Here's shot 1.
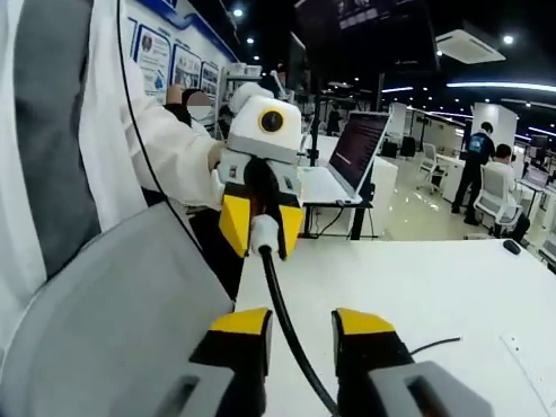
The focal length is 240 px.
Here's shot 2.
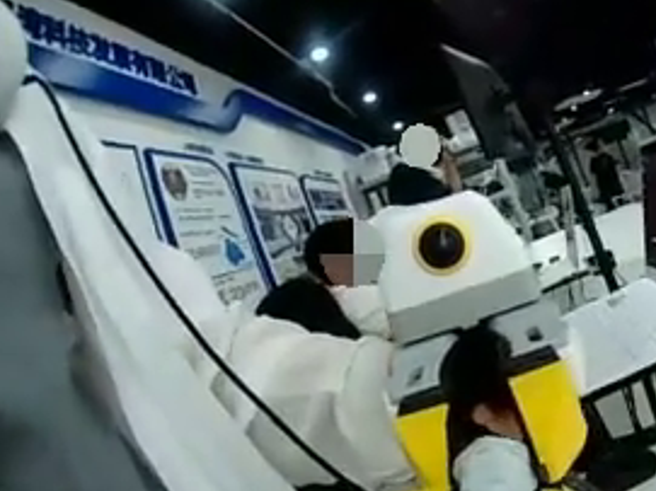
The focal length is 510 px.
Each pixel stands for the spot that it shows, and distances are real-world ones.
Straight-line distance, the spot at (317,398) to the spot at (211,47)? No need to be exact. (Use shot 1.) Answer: ~409 cm
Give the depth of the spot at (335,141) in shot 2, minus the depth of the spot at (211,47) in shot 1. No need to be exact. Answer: 160 cm
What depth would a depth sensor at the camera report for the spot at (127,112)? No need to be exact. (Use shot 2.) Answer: ~226 cm
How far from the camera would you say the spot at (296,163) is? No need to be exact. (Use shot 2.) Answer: ~374 cm
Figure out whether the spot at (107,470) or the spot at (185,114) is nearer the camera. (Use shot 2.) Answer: the spot at (107,470)
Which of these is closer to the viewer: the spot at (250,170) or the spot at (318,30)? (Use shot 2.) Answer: the spot at (250,170)
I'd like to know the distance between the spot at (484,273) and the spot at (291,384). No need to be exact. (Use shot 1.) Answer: ~66 cm
